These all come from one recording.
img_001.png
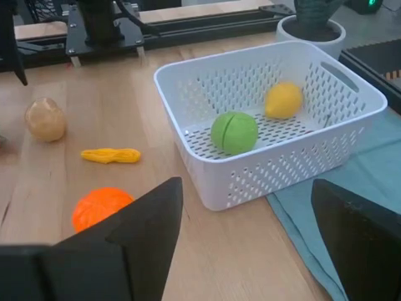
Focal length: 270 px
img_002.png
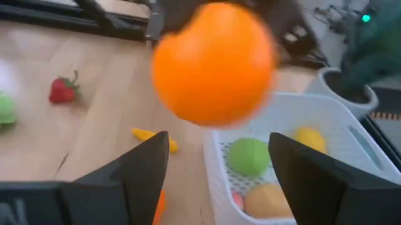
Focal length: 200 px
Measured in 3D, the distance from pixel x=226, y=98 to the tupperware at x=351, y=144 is 11 inches.
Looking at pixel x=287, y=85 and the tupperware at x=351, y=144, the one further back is pixel x=287, y=85.
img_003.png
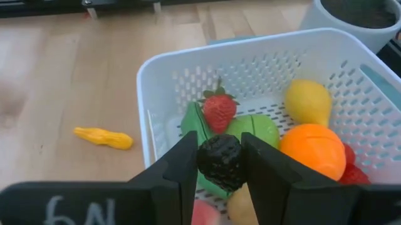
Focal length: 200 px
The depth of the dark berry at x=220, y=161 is 4 inches.
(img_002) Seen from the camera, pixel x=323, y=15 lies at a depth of 121 inches.
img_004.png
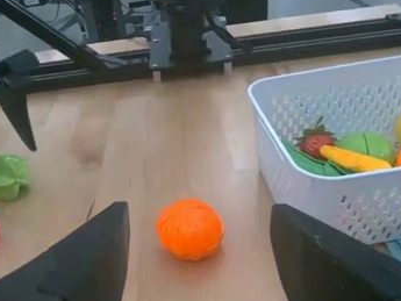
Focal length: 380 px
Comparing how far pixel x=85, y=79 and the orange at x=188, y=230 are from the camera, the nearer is the orange at x=188, y=230.
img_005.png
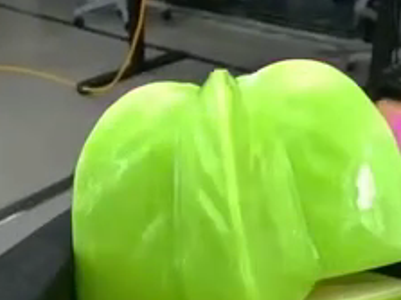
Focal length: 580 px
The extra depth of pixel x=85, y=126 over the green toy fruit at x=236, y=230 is 99 inches.
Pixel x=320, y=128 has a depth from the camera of 3 inches.
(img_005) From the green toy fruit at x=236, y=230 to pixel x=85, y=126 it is 102 inches.
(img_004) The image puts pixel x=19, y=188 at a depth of 15 inches.
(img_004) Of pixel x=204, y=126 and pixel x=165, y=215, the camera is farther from pixel x=204, y=126.
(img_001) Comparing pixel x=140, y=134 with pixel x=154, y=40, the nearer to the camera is pixel x=140, y=134.
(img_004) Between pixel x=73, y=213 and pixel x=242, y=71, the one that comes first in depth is pixel x=73, y=213.
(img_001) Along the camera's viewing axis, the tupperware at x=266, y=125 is 14 inches out.
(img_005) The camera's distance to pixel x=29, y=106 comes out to 111 inches.
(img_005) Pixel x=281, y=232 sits 3 inches from the camera.
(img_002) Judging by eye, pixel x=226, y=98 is 3 inches from the camera.
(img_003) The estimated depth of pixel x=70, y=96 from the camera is 10 inches.
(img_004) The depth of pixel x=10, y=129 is 20 inches.
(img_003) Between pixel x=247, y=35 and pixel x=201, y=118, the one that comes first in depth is pixel x=201, y=118.
